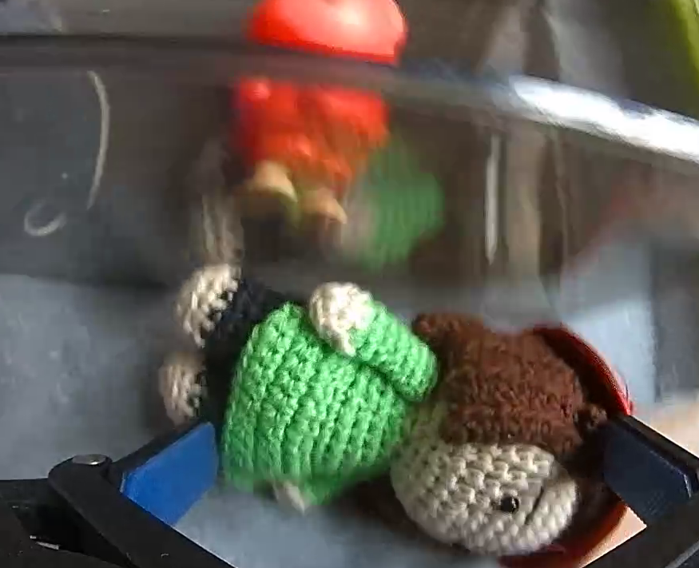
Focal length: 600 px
1. how far between the surface at (x=118, y=532) and the surface at (x=203, y=510)
Give it in metres.
0.113
2. What depth does the camera see the surface at (x=612, y=50) at (metres)?
0.242
3. Hey, which is nearer the camera, the surface at (x=118, y=532) or the surface at (x=431, y=356)?
surface at (x=118, y=532)
4. From where this photo was taken, how far away is the surface at (x=144, y=273) (metres)?
0.180
5. What depth does the camera see the surface at (x=203, y=510) at (metres)?
0.181
